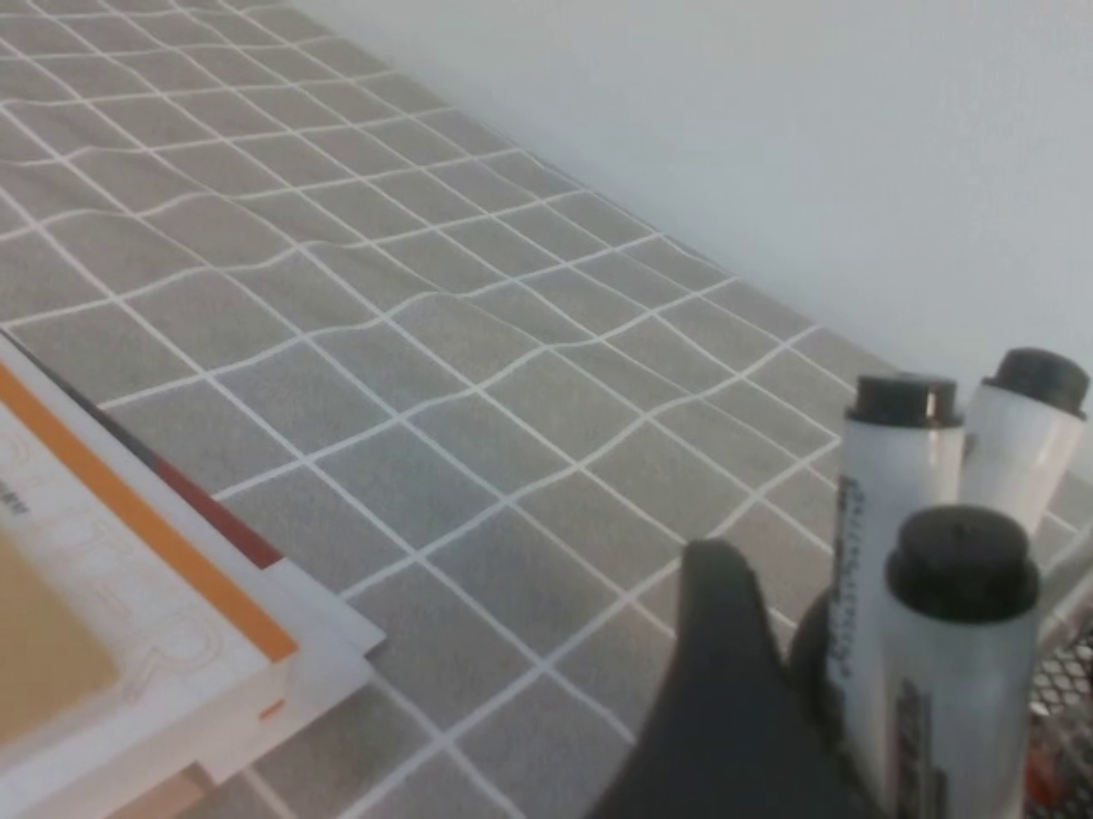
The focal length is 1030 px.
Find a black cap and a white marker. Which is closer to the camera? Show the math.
Black cap: pixel (958, 567), depth ≈ 10.9 cm
White marker: pixel (905, 434), depth ≈ 13.8 cm
Compare the depths: 10.9 < 13.8
Answer: black cap
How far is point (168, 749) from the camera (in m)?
0.207
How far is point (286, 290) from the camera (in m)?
0.383
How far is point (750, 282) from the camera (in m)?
0.521
